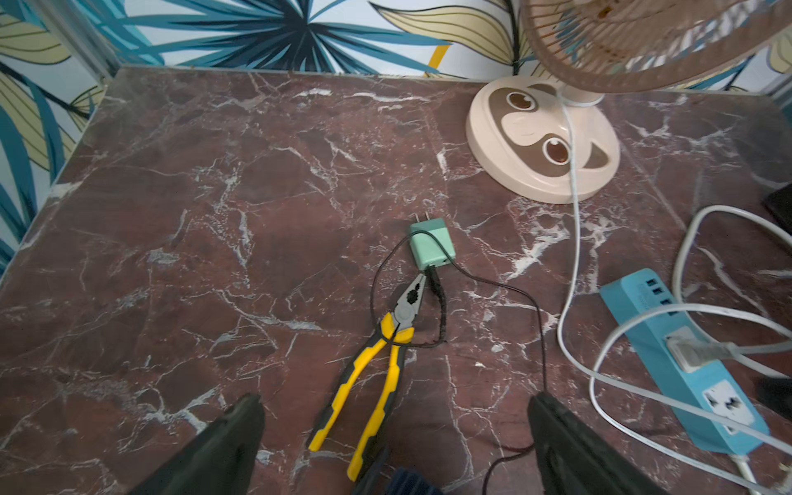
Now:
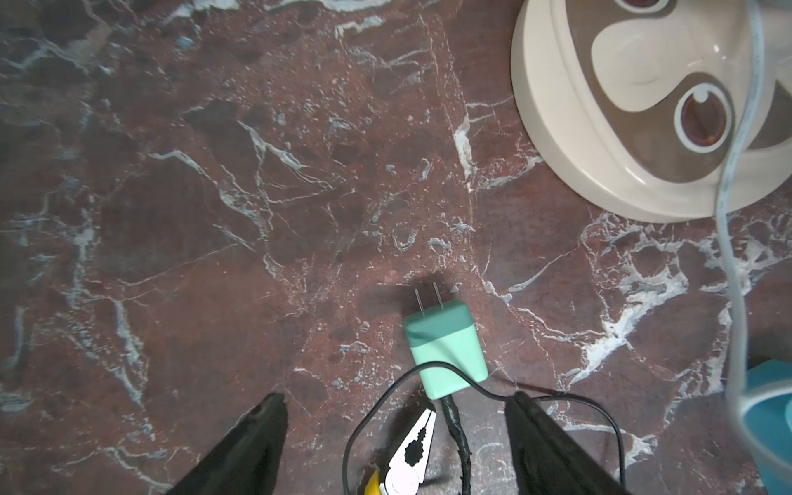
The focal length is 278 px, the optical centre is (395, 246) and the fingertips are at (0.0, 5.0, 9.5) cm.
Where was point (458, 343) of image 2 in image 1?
[438, 234]
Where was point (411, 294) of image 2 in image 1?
[412, 221]
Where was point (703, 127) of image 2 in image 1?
[557, 154]
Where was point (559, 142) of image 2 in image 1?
[490, 157]
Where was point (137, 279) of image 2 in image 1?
[257, 202]
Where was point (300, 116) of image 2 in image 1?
[357, 140]
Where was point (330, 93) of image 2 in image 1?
[373, 132]
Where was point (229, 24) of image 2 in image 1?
[325, 101]
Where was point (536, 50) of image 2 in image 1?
[476, 121]
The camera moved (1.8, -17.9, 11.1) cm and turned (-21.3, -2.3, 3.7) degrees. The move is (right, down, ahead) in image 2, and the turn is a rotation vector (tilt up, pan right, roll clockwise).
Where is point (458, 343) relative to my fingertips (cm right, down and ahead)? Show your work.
Same point in image 1: (438, 234)
Lens distortion: small
Corrected for the turn = (438, 234) rotated by (21.3, 2.3, -3.7) degrees = (450, 119)
Shift in y = 119 - 343 = -224 px
Pixels from centre = 119 - 246 = -127 px
Depth = (focal length × move down - pixels from centre × move ahead) / shift = (278 × (-17.9) - (-127) × 11.1) / (-224) = (-4976.2 - (-1409.7)) / (-224) = -3566.5 / (-224) = 15.9 cm
Right of the camera ≈ 3.6 cm
Down from the camera ≈ 5.2 cm
From the fingertips = (right, down, depth) - fingertips = (3.6, 5.2, 15.9) - (0.0, 5.0, 9.5) = (3.6, 0.2, 6.4) cm
Is that point where the fingertips would close? no
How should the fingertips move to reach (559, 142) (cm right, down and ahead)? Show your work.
Same point in image 1: (490, 157)
Lens distortion: small
Corrected for the turn = (490, 157) rotated by (21.3, 2.3, -3.7) degrees = (515, 9)
Shift in y = 9 - 142 = -133 px
Pixels from centre = 9 - 246 = -237 px
Depth = (focal length × move down - pixels from centre × move ahead) / shift = (278 × (-17.9) - (-237) × 11.1) / (-133) = (-4976.2 - (-2630.7)) / (-133) = -2345.5 / (-133) = 17.6 cm
Right of the camera ≈ 10.4 cm
Down from the camera ≈ -6.2 cm
From the fingertips = (right, down, depth) - fingertips = (10.4, -6.2, 17.6) - (0.0, 5.0, 9.5) = (10.4, -11.2, 8.1) cm
Is that point where the fingertips would close? no
